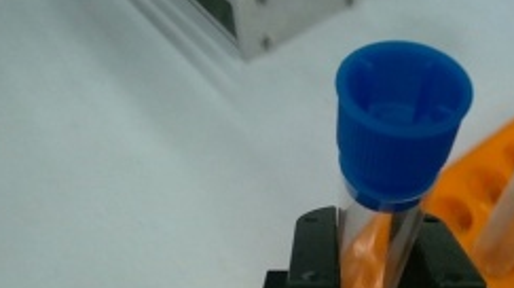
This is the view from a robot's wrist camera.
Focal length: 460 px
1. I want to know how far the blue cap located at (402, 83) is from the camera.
The depth is 6.2 cm.
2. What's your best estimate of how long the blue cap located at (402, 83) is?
2.2 cm or so.
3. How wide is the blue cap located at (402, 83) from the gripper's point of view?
Roughly 1.4 cm.
